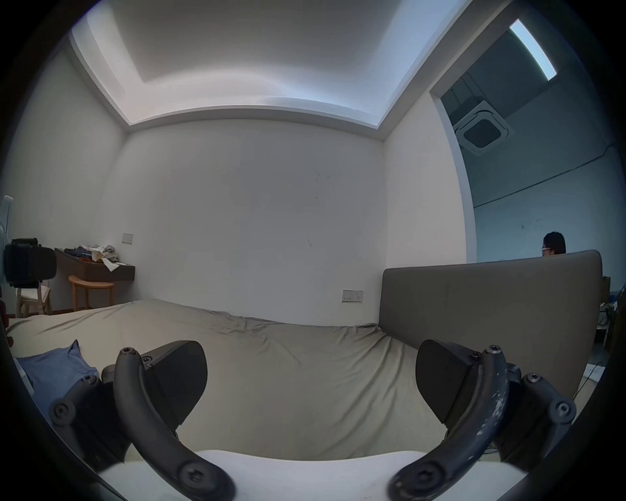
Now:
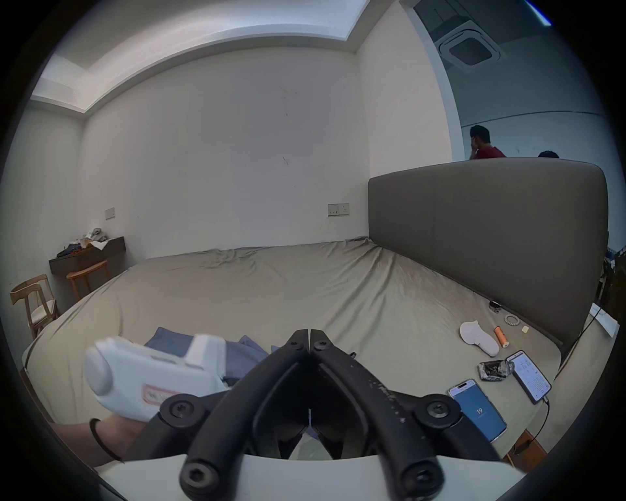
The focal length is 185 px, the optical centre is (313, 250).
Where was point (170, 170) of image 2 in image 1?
[197, 222]
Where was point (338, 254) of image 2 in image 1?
[349, 342]
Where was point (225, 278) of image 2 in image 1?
[237, 349]
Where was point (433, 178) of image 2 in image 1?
[447, 278]
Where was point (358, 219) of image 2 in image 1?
[369, 306]
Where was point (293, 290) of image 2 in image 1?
[308, 377]
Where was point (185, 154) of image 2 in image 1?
[215, 211]
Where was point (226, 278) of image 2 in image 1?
[238, 350]
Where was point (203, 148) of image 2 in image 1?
[234, 211]
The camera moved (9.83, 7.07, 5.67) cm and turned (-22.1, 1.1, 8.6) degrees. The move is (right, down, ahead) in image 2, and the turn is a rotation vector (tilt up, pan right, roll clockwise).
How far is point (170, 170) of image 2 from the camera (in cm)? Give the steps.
Match in image 1: (197, 222)
Lens distortion: too large to triangulate
Depth ≈ 110.3 cm
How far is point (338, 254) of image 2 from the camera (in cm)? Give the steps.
Match in image 1: (349, 342)
Lens distortion: too large to triangulate
Depth ≈ 111.9 cm
